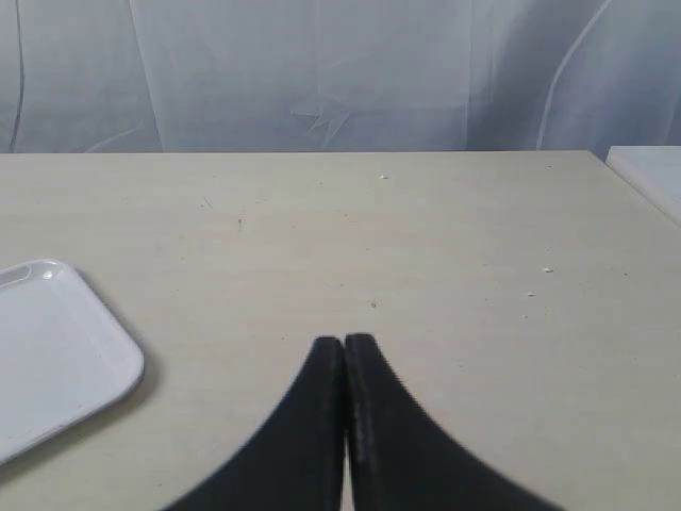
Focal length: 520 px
| fingertip distance (the tray @ (53, 352)) | 12.9 in. |
